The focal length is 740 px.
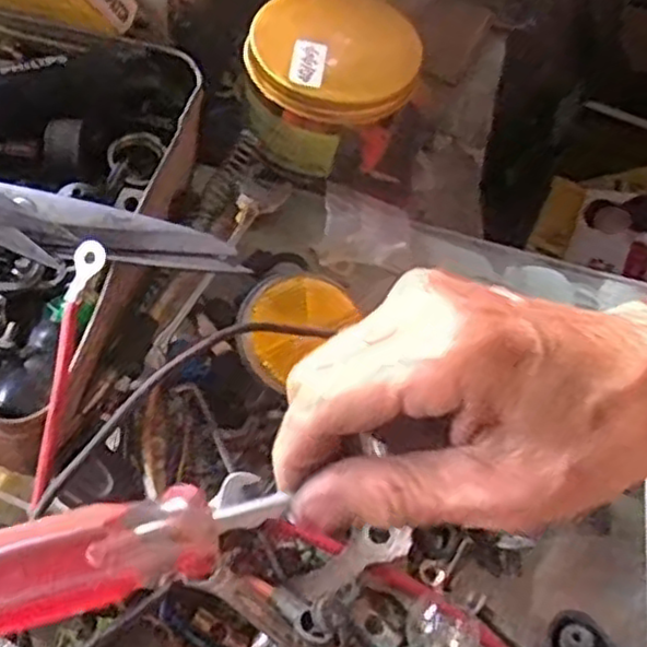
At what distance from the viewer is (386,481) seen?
225 millimetres

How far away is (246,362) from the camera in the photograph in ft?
1.012

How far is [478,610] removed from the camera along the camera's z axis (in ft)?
1.001

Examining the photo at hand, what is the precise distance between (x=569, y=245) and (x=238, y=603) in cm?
113.8

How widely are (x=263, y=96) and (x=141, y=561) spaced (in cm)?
23.2

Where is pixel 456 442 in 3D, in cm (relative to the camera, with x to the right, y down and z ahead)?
(3.7, 3.4, 23.3)

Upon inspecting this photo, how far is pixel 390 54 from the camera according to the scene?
366 millimetres

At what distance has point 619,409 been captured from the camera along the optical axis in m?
0.219

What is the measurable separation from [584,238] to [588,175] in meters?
0.192

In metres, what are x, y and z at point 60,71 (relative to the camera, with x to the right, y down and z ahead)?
(-0.117, -0.113, 0.312)

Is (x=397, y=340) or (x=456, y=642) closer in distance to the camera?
(x=397, y=340)

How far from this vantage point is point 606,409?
0.218 m

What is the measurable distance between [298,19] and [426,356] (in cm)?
22.9

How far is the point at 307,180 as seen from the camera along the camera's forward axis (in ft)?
1.281

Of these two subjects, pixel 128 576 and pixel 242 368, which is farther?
pixel 242 368

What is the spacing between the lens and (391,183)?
41.4cm

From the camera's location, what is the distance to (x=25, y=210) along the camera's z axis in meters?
0.263

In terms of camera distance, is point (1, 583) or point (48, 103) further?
point (48, 103)

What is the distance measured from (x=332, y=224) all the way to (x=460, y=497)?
0.591ft

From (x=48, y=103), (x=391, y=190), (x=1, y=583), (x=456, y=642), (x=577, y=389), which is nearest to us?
(x=1, y=583)

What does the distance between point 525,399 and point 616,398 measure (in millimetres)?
25

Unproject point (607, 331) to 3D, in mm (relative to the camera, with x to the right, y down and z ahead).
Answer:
(79, 2, 236)

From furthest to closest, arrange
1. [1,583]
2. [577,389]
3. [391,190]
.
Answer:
[391,190]
[577,389]
[1,583]
